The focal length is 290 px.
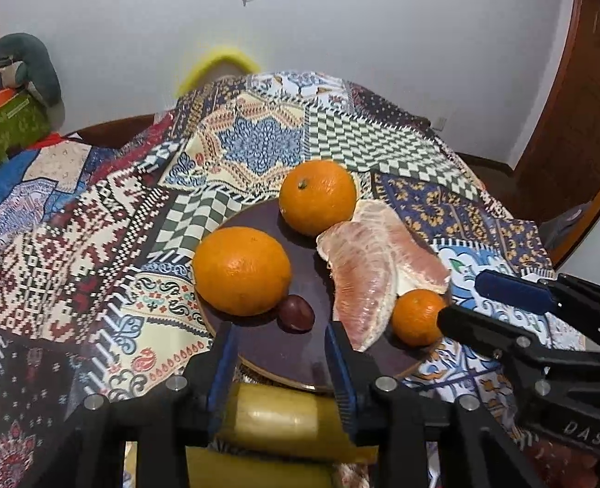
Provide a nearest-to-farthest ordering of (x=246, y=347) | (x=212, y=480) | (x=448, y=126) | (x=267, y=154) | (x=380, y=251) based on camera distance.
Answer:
(x=212, y=480)
(x=246, y=347)
(x=380, y=251)
(x=267, y=154)
(x=448, y=126)

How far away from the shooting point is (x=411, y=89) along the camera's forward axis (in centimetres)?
131.9

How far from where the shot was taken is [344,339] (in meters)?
0.102

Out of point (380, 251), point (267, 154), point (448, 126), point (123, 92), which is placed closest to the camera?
point (380, 251)

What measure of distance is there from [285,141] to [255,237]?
9.71 inches

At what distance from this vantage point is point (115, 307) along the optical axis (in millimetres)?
156

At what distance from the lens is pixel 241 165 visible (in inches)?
13.09

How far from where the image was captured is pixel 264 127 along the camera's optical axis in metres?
0.397

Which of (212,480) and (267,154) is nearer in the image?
(212,480)

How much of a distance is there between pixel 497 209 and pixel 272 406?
1.456 ft

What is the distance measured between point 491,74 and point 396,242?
1830 mm

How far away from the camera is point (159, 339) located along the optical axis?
0.155 m

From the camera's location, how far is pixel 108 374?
0.130 meters

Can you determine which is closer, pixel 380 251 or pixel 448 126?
pixel 380 251

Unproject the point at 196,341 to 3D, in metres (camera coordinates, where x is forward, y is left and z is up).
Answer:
(0.165, 0.066, -0.062)

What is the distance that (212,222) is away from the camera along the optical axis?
0.240m

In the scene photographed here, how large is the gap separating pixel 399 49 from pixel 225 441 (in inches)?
62.54

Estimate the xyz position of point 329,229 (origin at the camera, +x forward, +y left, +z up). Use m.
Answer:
(0.219, -0.023, 0.011)

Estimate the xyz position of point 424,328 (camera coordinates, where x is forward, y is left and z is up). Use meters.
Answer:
(0.153, -0.075, -0.049)

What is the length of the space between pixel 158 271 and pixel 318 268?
121 mm

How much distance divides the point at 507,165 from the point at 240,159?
2.378m

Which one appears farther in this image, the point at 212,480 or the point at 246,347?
the point at 246,347

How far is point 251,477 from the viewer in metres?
0.098
